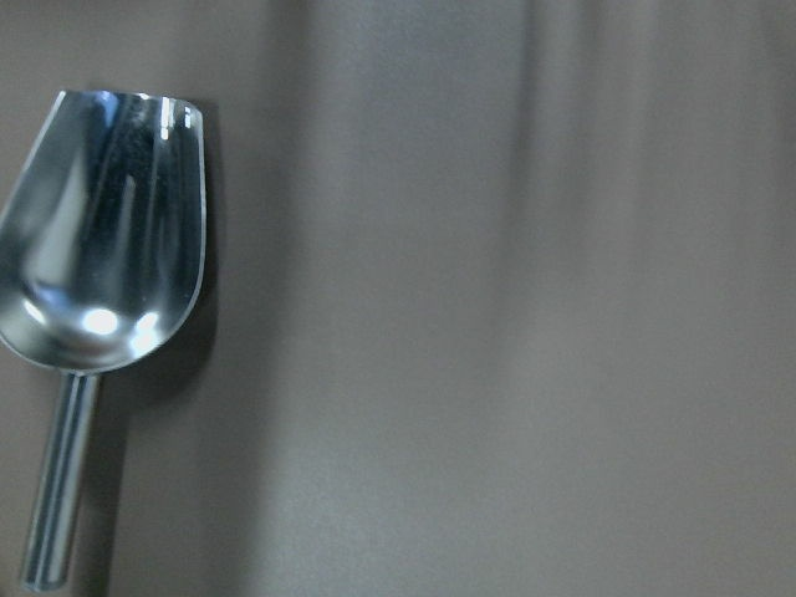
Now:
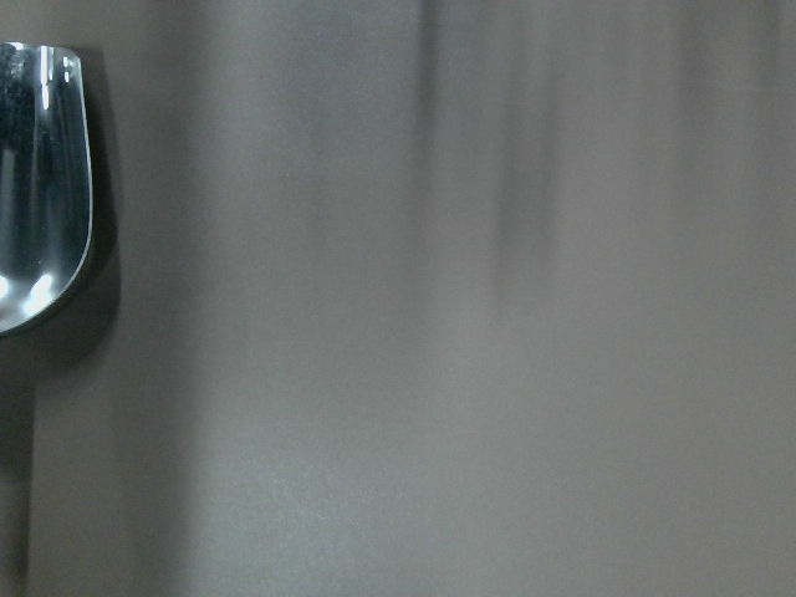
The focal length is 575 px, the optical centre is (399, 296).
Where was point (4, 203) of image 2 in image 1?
[119, 242]
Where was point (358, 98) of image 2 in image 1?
[455, 157]
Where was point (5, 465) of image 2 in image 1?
[95, 491]
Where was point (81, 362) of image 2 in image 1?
[174, 396]
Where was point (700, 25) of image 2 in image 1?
out of view
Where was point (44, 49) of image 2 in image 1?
[165, 100]
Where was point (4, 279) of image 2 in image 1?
[114, 314]
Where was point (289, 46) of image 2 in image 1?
[391, 105]
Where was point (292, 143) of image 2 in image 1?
[389, 197]
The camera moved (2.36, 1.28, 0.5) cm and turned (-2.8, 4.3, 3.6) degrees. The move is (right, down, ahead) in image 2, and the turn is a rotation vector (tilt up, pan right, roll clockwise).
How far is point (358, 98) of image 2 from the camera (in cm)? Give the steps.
Match in image 1: (455, 157)
Lens distortion: small
With the camera's turn undone = (455, 157) rotated by (2.8, -4.3, -3.6) degrees = (402, 126)
Parallax in x = 402 - 358 = 44 px
Pixels from centre = 402 - 399 = 3 px
Depth = (focal length * move right - pixels from centre * move ahead) / parallax = (575 * 2.36 - 3 * 0.5) / 44 = (1357 - 1.5) / 44 = 1355.5 / 44 = 30.8 cm
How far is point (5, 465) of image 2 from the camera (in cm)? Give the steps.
Match in image 1: (95, 491)
Lens distortion: small
With the camera's turn undone = (95, 491) rotated by (2.8, -4.3, -3.6) degrees = (56, 488)
Parallax in x = 56 - 5 = 51 px
Pixels from centre = 56 - 399 = -343 px
Depth = (focal length * move right - pixels from centre * move ahead) / parallax = (575 * 2.36 - (-343) * 0.5) / 51 = (1357 - (-171.5)) / 51 = 1528.5 / 51 = 30.0 cm
